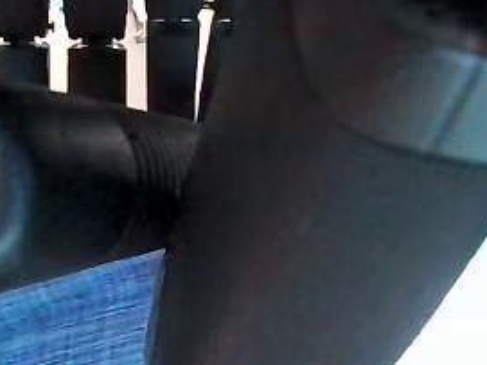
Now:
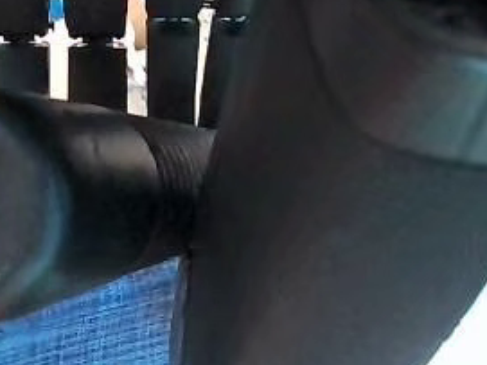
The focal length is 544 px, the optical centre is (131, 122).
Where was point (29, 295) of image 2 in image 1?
on the gripper
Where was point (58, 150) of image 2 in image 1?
on the gripper
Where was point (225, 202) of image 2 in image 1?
on the gripper
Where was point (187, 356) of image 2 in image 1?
on the gripper
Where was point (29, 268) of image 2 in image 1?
on the gripper
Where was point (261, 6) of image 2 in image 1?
on the gripper
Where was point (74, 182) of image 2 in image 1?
on the gripper
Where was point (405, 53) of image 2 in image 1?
on the gripper
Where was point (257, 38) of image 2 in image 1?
on the gripper
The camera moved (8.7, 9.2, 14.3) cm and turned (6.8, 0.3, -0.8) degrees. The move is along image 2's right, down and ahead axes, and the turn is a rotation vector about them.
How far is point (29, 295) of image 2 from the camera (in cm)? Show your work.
Match in image 1: it moves with the camera, so can't triangulate
Depth ≈ 6.4 cm
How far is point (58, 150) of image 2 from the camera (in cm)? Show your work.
Match in image 1: it moves with the camera, so can't triangulate
Depth ≈ 6.7 cm
